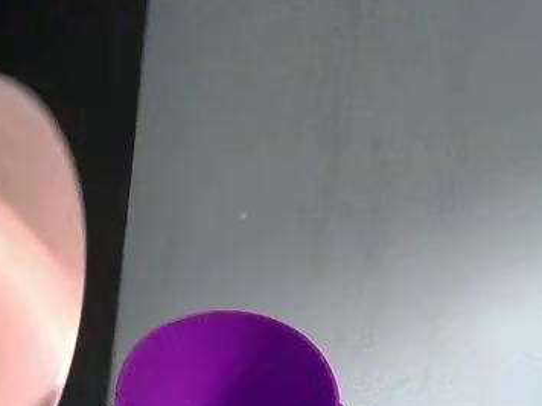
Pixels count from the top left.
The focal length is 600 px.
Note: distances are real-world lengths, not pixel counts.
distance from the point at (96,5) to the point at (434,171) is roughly 0.47 m
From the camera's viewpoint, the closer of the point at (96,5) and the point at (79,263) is the point at (79,263).
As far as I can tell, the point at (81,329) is 0.39 m from the camera.
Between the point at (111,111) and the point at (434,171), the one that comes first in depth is the point at (111,111).
